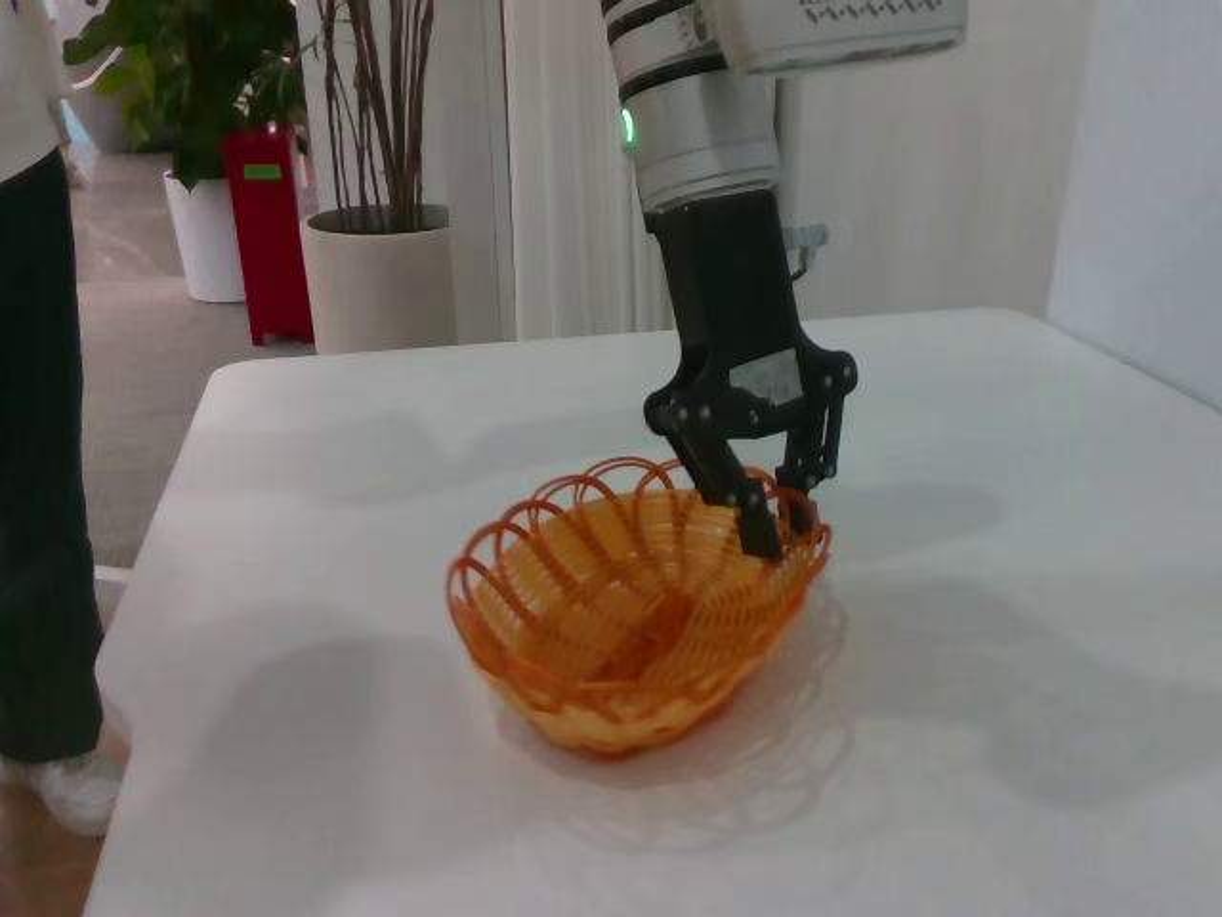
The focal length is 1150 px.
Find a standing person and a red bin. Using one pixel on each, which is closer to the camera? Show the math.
Standing person: pixel (41, 438), depth ≈ 124.1 cm
Red bin: pixel (268, 230), depth ≈ 306.6 cm
Depths: 124.1 < 306.6
Closer: standing person
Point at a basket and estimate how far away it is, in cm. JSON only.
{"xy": [573, 640], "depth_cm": 43.5}
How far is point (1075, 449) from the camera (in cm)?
61.9
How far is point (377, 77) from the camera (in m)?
2.260
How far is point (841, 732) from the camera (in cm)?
39.5
